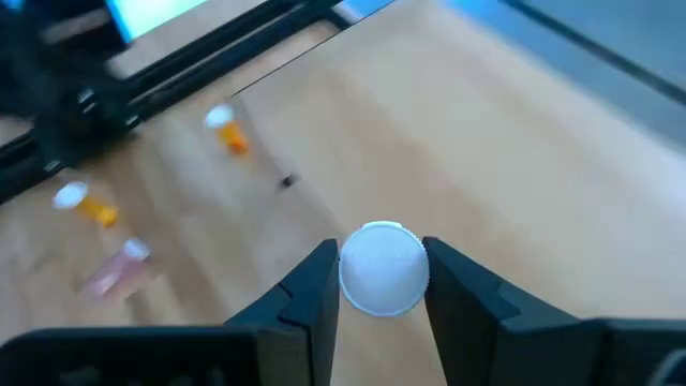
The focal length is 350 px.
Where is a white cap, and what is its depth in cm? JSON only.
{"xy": [384, 261], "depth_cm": 9.4}
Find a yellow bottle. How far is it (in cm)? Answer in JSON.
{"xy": [75, 198], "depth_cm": 36.1}
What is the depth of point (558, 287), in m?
0.19
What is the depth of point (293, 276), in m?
0.08
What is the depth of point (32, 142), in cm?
45.1
